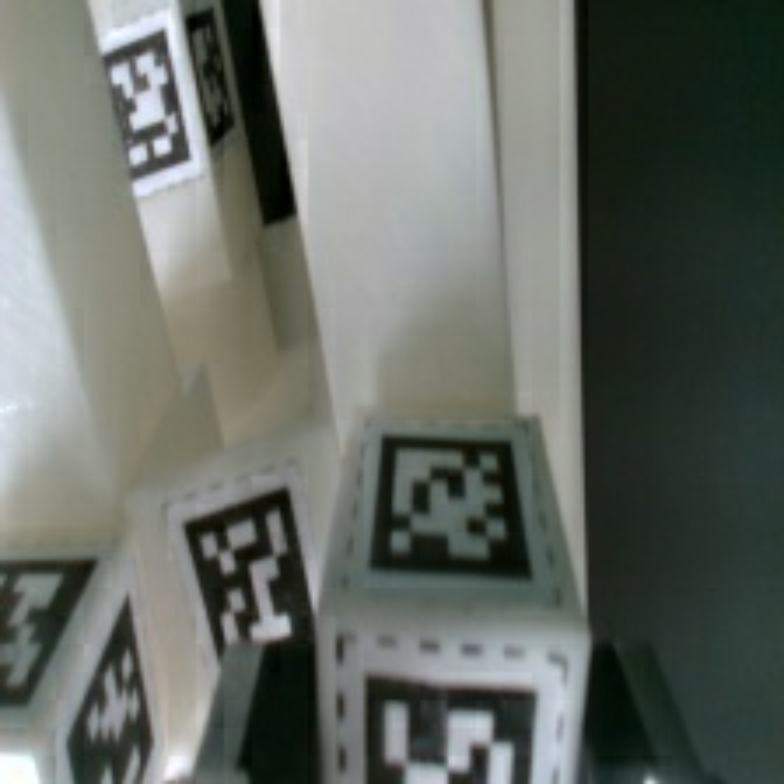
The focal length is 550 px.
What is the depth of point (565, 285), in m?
0.161
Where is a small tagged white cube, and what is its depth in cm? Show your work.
Position in the image: (456, 642)
Edge pixels: (323, 602), (579, 602)
Size in pixels = 579 − 323 = 256 px
True size ≈ 2.9 cm
Distance from the camera = focal length × true size ÷ size in pixels = 550 × 2.9 ÷ 256 = 6.2 cm
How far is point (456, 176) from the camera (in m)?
0.086
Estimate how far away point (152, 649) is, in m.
0.105
